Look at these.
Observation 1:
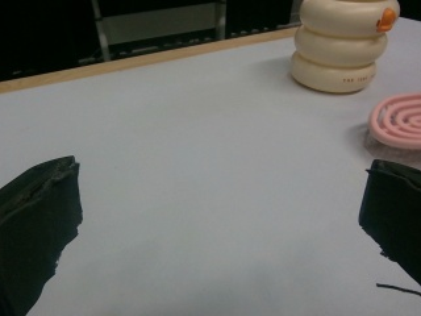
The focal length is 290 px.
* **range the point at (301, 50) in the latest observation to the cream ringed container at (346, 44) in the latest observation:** 2.0 inches
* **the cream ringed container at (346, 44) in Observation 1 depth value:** 12.4 inches
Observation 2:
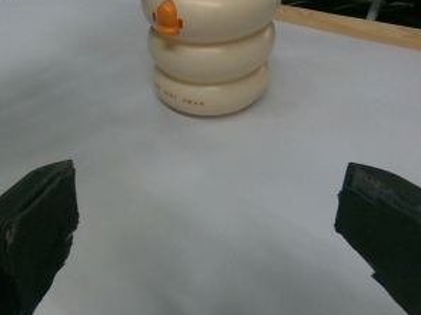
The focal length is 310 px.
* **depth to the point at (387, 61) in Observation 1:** 17.2 inches
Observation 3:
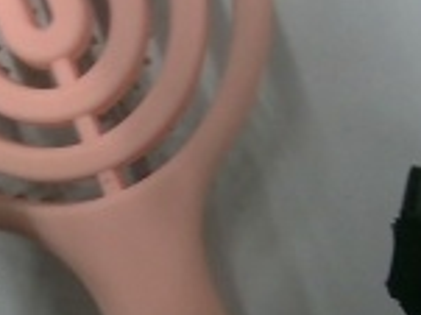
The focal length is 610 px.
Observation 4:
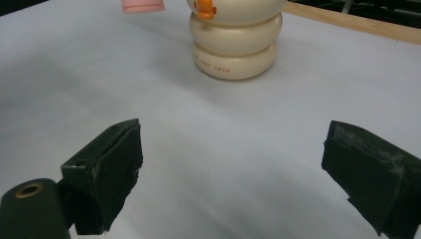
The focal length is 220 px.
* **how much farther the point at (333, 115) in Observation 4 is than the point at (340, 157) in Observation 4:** 5.2 inches
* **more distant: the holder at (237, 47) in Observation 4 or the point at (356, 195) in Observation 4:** The holder at (237, 47) in Observation 4
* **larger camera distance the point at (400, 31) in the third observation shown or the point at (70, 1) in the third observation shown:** The point at (400, 31) in the third observation shown
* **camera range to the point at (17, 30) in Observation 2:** 15.5 inches
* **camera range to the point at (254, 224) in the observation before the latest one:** 5.1 inches
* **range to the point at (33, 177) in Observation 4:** 7.2 inches
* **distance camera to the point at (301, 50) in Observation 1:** 13.8 inches
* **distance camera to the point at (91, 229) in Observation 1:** 7.7 inches
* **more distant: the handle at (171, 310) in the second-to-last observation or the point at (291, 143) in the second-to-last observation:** The point at (291, 143) in the second-to-last observation
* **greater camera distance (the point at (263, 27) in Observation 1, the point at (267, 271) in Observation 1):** The point at (263, 27) in Observation 1
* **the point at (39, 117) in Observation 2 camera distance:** 10.5 inches
